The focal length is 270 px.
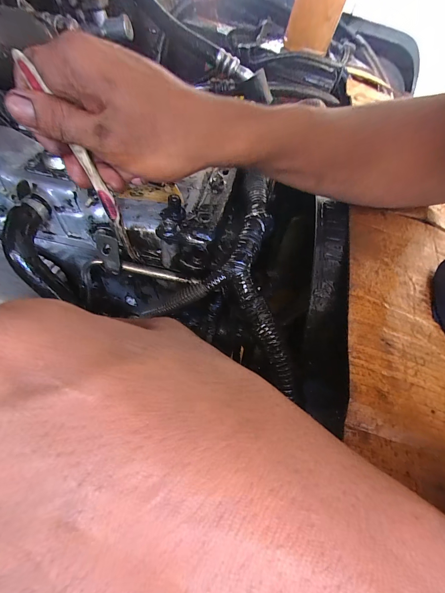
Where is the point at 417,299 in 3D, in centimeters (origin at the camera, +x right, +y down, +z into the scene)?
(15.9, 0.3, 22.2)

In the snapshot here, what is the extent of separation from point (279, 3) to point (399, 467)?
3.299 ft

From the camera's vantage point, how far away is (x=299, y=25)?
48.9 centimetres

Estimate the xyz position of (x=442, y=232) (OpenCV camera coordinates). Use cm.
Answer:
(22.9, -6.6, 28.5)

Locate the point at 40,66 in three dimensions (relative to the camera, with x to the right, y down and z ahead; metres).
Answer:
(-0.110, -0.138, 0.166)

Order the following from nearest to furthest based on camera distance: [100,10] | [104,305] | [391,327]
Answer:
[391,327]
[104,305]
[100,10]

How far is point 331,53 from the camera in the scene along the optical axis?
0.58 m

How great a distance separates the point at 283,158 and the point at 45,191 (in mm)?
210

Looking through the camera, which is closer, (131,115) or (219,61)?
(131,115)

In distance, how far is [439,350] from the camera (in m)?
0.20

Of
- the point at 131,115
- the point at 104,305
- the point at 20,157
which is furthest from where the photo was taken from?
the point at 104,305

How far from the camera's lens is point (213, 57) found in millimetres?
426

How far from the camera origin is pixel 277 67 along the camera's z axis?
1.648ft

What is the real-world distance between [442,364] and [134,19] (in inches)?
29.72

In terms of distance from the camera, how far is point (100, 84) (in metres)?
0.16

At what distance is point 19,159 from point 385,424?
14.35 inches

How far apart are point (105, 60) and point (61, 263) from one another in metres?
0.22

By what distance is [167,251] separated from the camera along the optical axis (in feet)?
0.82

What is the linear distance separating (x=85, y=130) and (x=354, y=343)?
0.732ft

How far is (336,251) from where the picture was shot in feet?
0.83

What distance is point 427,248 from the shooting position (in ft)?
0.88

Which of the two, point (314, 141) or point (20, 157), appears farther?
point (20, 157)

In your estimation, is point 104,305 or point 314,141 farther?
point 104,305
